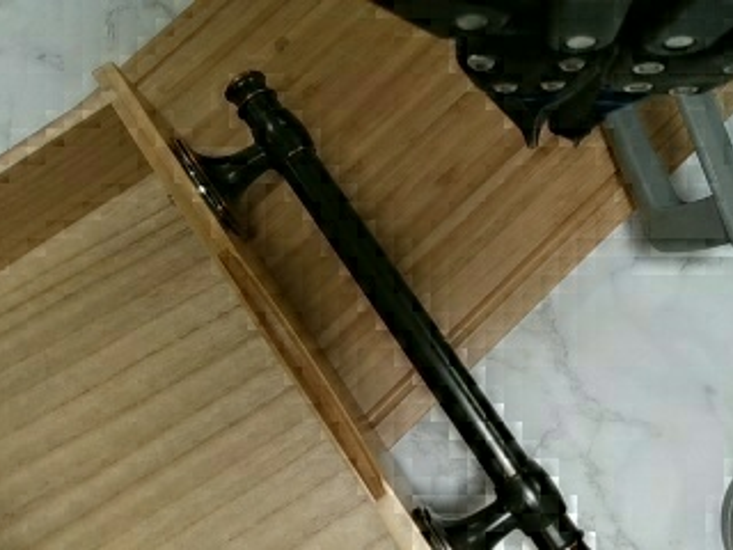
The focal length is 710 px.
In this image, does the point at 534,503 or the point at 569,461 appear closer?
the point at 534,503

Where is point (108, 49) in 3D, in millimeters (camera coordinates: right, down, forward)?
(-169, -149, 478)

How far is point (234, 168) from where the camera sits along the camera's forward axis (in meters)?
0.410

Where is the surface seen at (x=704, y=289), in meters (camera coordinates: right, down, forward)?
(0.205, 0.009, 0.418)

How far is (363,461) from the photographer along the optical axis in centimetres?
33.0

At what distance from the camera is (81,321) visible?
0.436 meters

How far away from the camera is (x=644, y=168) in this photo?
1.308 feet

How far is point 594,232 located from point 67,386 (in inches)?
12.89

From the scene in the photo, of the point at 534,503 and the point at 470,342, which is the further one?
the point at 470,342

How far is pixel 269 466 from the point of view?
412 millimetres

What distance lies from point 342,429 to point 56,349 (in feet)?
0.659

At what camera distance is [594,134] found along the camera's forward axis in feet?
1.408

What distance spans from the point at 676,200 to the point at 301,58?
0.247 meters

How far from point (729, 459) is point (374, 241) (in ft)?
0.801

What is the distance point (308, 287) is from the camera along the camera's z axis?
0.432 metres

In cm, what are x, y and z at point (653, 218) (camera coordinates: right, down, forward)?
(16.3, -3.2, 39.2)

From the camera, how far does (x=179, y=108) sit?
458mm

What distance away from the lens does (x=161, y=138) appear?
0.347 meters

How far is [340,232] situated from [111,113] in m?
0.133

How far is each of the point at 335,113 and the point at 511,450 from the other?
233 millimetres
